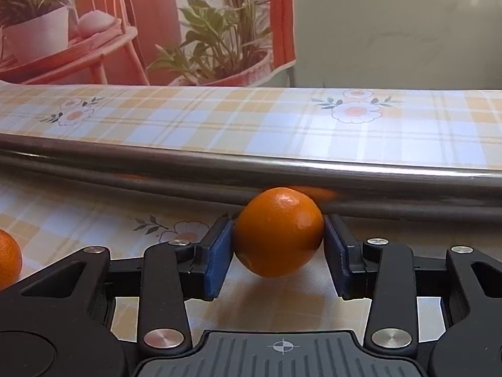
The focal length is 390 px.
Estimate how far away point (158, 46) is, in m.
0.853
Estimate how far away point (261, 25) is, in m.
1.042
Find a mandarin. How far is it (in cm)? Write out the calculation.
Position in the image: (277, 234)
Edges: (245, 265), (311, 199)
Span in pixels = √((311 - 245)² + (265 - 199)²) = 93 px
Real span ≈ 3.5 cm
Distance = focal length · real span / span in pixels = 390 · 3.5 / 93 = 14.7 cm
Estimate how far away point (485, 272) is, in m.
0.079
